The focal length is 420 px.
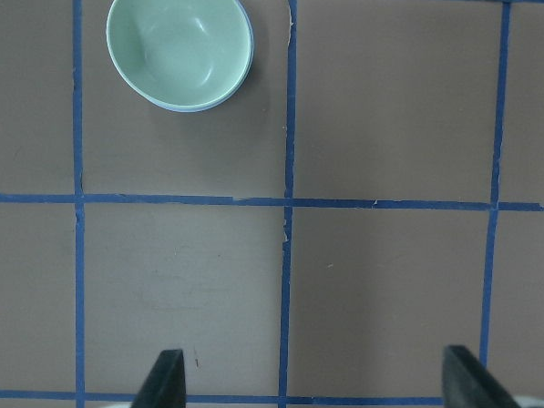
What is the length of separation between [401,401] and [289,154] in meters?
0.327

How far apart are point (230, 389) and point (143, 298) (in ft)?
0.494

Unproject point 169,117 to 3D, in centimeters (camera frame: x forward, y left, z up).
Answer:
(48.5, 11.7, 9.8)

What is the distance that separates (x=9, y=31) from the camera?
478 millimetres

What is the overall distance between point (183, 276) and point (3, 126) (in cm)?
26.7

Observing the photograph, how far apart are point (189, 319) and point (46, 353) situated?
0.574 ft

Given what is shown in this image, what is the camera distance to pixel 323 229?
49.4 cm

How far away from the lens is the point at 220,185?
1.609 ft

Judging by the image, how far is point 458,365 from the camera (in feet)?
0.429

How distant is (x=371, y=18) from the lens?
480mm

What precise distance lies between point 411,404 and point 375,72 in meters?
0.399

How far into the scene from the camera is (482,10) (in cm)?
48.0

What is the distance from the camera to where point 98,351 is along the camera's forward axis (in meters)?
0.503

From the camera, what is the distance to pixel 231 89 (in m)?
0.425

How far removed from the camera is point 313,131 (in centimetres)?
48.7

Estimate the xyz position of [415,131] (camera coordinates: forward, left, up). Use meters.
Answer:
(0.488, -0.166, 0.084)

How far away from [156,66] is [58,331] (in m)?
0.330

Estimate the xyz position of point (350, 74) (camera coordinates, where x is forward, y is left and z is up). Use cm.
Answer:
(48.3, -9.0, 14.9)
